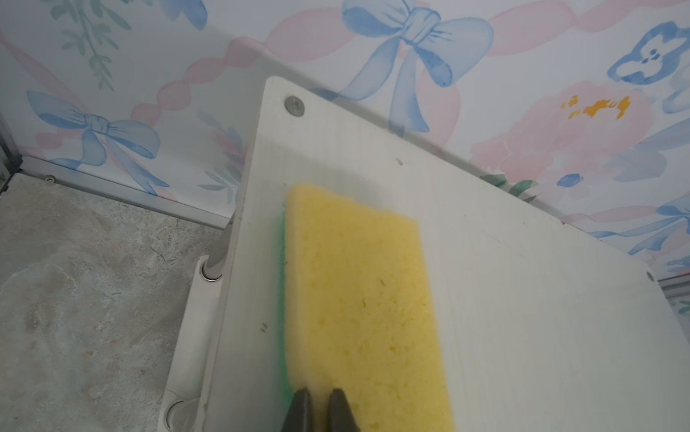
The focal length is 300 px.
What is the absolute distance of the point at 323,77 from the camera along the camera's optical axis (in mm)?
319

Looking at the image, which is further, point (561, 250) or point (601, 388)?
point (561, 250)

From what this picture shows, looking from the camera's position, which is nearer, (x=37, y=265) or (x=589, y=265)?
(x=589, y=265)

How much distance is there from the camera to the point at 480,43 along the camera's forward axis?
0.30m

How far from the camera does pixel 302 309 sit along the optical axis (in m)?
0.10

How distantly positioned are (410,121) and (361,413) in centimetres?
32.8

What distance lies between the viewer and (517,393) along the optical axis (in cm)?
17.4

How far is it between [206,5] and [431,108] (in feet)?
0.81

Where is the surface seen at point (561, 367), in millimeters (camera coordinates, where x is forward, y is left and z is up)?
(208, -145, -96)

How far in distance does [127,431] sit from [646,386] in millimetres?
519

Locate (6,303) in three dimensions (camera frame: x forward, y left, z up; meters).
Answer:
(0.302, 0.394, -0.094)

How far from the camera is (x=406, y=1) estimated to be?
0.887 feet

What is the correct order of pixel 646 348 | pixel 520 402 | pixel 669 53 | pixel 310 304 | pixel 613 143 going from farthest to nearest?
pixel 613 143 → pixel 669 53 → pixel 646 348 → pixel 520 402 → pixel 310 304

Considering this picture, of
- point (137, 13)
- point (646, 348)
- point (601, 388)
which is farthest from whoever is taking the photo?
point (646, 348)

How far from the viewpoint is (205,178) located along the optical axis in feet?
1.44

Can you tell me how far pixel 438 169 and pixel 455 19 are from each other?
14.2 centimetres

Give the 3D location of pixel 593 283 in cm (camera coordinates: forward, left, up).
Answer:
(29.4, -22.9, -6.0)

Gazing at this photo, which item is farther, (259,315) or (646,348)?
(646,348)

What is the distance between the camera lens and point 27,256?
13.02 inches

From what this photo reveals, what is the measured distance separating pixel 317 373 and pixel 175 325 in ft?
1.26

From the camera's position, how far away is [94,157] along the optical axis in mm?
400

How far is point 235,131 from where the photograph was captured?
37.1 cm

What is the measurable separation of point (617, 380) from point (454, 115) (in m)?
0.27
